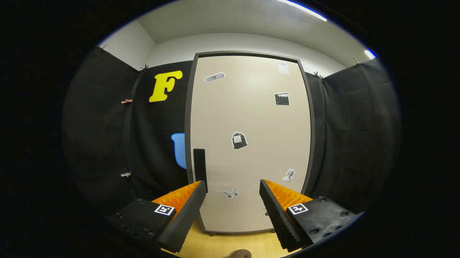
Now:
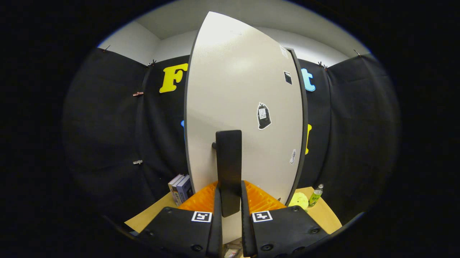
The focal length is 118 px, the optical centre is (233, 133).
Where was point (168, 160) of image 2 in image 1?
[157, 175]
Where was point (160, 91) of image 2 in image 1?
[150, 100]
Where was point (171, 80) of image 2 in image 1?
[162, 88]
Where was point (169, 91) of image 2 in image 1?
[159, 101]
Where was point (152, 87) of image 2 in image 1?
[141, 94]
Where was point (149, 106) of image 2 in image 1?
[137, 116]
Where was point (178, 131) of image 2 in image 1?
[167, 145]
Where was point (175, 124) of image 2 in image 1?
[164, 137]
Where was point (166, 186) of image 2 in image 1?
hidden
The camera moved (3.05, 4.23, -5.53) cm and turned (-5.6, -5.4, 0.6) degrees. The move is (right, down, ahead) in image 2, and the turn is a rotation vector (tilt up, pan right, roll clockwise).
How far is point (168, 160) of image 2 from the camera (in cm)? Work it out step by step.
Match in image 1: (157, 175)
Lens distortion: too large to triangulate
Depth by eye ~ 90.4 cm
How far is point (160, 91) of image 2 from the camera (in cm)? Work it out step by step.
Match in image 1: (150, 100)
Lens distortion: too large to triangulate
Depth by eye ~ 84.3 cm
